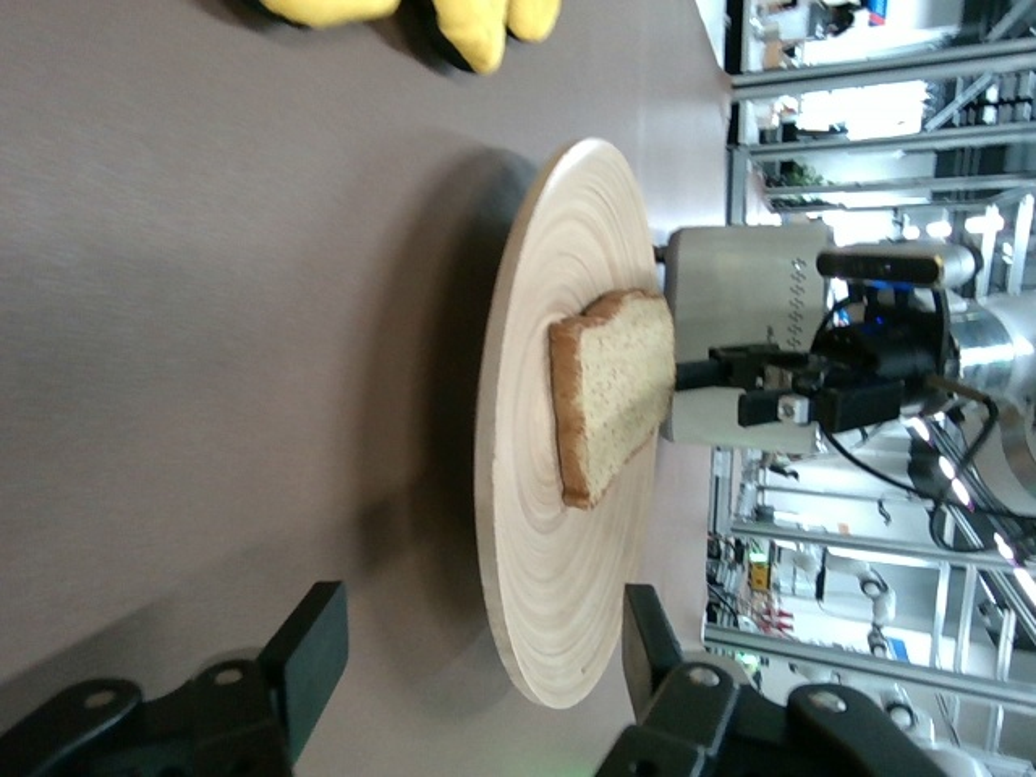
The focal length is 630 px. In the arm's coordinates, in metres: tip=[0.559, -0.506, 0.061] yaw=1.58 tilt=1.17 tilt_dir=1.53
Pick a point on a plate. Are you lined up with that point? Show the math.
Plate: pixel (551, 551)
Spot straight below the gripper: (286, 592)
Offset right in the picture ~ 0.187 m
Offset up in the picture ~ -0.054 m (measured parallel to the ground, though from here the point appears above the landing spot)
Picture right, in the arm's axes = (cos(yaw), sin(yaw)) = (cos(1.58), sin(1.58)) = (-0.009, 1.000)
Picture up, in the arm's axes = (-sin(yaw), cos(yaw)) = (-1.000, -0.009)
Move = offset right * picture right + offset up * picture up = 0.187 * (-0.009, 1.000) + (-0.054) * (-1.000, -0.009) = (0.052, 0.187) m
Goal = tip + move = (0.559, -0.506) + (0.052, 0.187) = (0.611, -0.319) m
Distance to move = sqrt(0.052**2 + 0.187**2) = 0.194 m
Lined up (within 0.02 m)? 0.194 >= 0.02, so no
